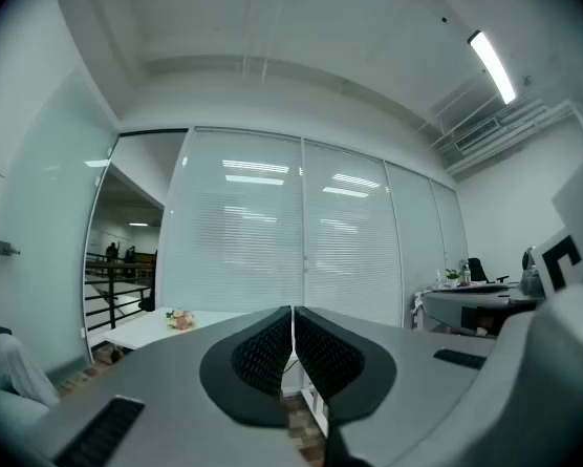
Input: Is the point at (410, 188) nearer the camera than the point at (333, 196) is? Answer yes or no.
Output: no
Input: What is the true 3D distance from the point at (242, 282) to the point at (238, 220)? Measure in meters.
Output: 0.47 m
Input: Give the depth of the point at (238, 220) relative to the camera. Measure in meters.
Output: 1.19 m
